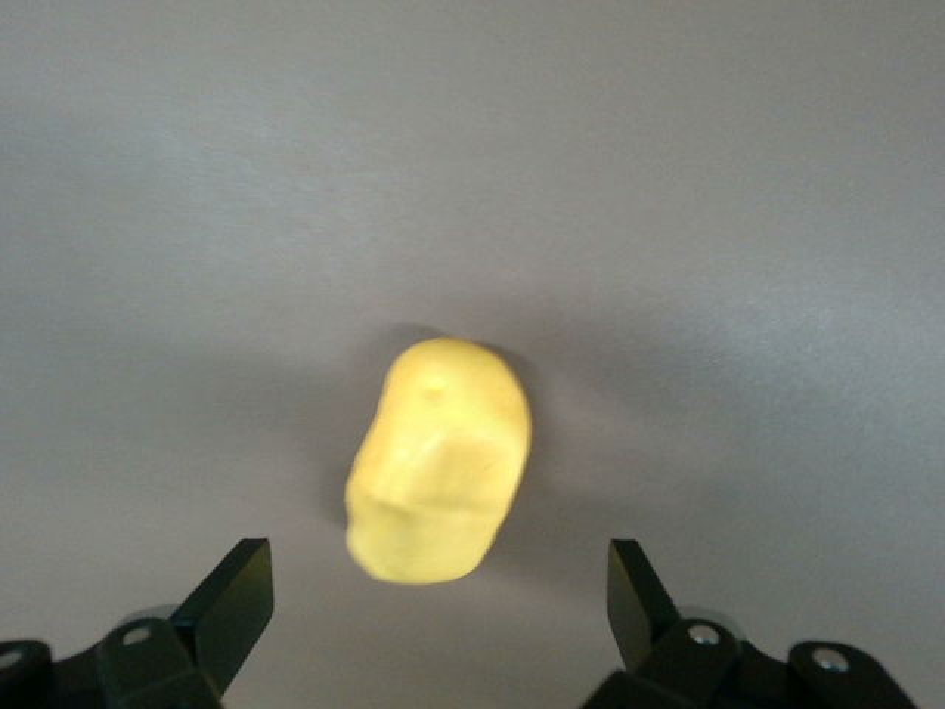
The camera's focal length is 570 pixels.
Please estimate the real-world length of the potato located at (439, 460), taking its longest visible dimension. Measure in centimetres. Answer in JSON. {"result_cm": 8.1}
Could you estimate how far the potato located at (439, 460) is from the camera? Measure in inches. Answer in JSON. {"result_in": 6.9}
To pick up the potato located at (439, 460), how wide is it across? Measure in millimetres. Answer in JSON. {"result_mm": 52}
